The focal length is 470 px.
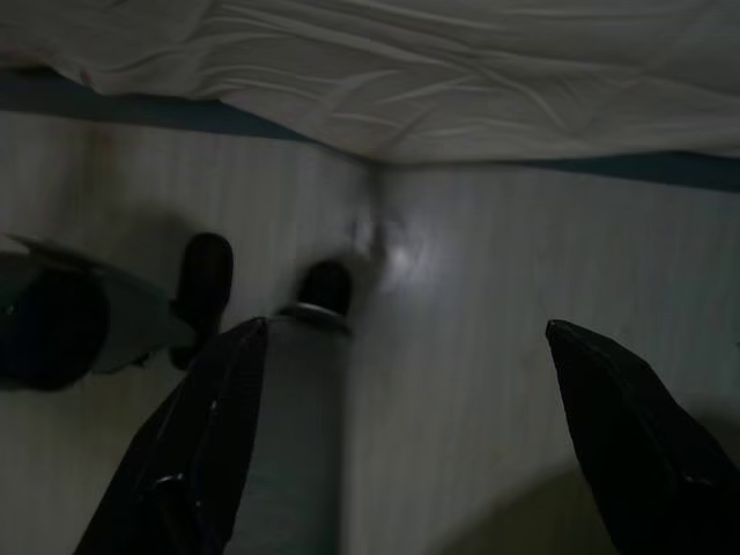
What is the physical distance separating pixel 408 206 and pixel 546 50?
0.38m

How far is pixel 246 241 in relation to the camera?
2.100ft

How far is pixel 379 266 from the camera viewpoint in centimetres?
64.0

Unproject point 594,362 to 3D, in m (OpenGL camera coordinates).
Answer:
(0.043, -0.018, -0.092)

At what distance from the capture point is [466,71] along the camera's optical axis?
0.29 meters

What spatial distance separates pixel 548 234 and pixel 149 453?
2.055ft

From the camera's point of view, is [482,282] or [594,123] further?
[482,282]

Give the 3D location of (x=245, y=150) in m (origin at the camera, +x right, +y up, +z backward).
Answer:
(-0.174, 0.165, -0.636)

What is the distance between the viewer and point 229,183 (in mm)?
640

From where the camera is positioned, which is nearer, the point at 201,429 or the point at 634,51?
the point at 201,429

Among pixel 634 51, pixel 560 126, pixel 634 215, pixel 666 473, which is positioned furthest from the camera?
pixel 634 215

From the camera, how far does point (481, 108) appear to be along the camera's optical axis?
33.4 cm

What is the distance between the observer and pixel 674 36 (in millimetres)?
234

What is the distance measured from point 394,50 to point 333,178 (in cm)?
36.0

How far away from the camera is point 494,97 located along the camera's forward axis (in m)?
0.32

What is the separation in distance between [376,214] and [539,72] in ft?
1.22

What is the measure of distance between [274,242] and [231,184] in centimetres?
9.9

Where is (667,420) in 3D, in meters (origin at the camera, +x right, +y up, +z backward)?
(0.048, -0.024, -0.076)

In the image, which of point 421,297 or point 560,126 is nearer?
point 560,126

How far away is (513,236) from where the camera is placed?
0.63 metres

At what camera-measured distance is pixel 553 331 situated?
0.370ft

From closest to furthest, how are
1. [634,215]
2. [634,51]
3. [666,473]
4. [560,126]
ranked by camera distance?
[666,473] → [634,51] → [560,126] → [634,215]

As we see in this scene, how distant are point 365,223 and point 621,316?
370 mm
